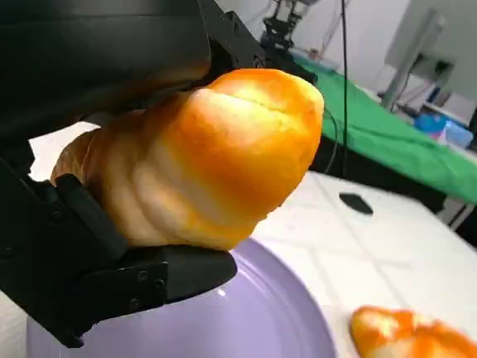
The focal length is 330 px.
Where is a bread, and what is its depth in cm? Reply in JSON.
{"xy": [383, 333], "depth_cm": 24.0}
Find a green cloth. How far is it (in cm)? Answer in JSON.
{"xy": [380, 136], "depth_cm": 58.2}
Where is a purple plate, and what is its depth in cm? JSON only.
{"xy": [262, 314], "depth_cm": 25.5}
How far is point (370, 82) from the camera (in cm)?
167.8
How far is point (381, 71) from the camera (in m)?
1.659
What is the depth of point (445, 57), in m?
0.949
